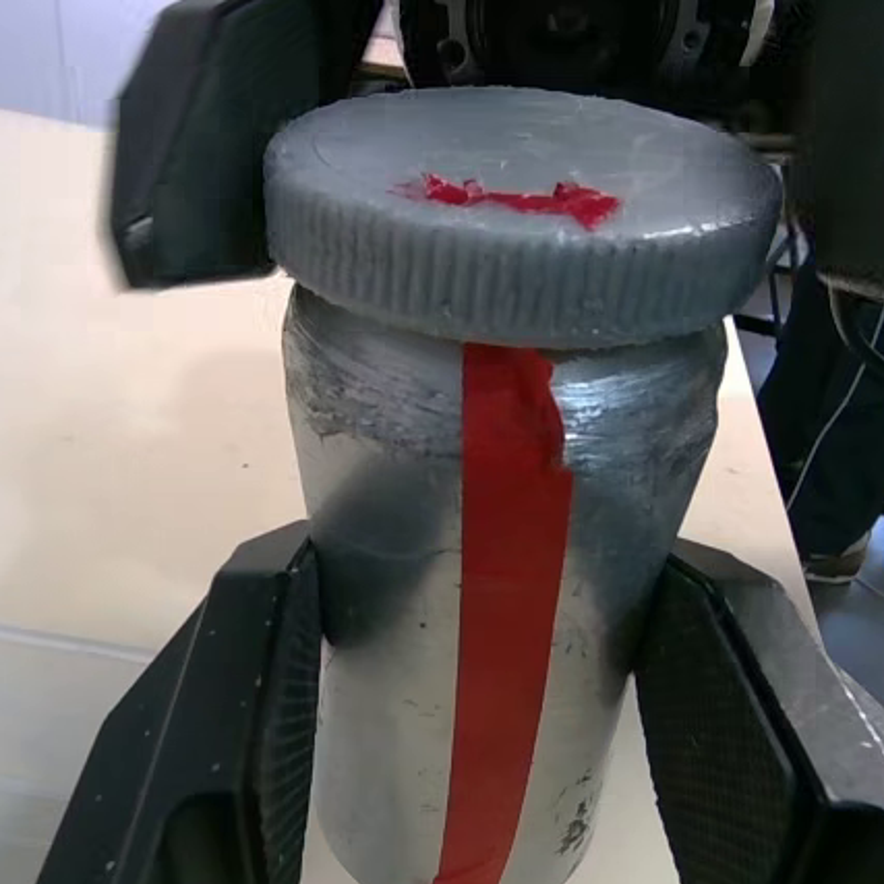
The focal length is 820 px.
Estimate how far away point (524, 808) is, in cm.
9.3
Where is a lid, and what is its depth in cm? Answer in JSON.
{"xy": [522, 208], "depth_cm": 6.2}
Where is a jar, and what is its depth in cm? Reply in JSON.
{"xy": [491, 622], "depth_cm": 7.6}
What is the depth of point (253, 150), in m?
0.076
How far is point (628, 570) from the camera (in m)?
0.077
